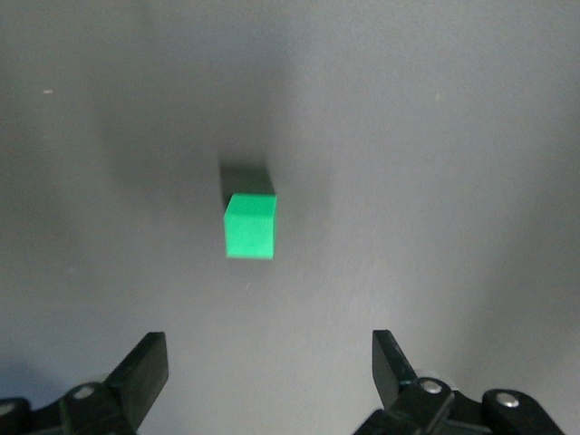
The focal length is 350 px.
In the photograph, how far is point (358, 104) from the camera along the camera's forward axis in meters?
0.23

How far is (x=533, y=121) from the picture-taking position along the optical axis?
0.23 meters

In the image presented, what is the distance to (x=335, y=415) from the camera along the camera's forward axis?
41.4cm

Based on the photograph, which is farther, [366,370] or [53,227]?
[366,370]

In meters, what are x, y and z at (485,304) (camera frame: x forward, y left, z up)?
(0.317, -0.175, -0.075)

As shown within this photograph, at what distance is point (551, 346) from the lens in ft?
1.12

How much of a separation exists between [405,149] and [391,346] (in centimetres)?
15.7

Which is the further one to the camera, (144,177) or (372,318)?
(372,318)

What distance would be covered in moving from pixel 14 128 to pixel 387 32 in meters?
0.26

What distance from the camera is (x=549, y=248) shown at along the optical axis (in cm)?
28.4

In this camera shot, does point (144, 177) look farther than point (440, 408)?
Yes

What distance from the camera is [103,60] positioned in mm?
224

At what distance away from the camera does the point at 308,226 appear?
28.2cm

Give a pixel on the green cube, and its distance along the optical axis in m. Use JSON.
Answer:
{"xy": [249, 227], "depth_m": 0.248}

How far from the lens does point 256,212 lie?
250 millimetres

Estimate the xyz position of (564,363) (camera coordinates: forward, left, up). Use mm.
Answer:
(353, -275, -144)

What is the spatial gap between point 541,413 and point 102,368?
416 mm

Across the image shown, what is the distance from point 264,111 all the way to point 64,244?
21.0 cm
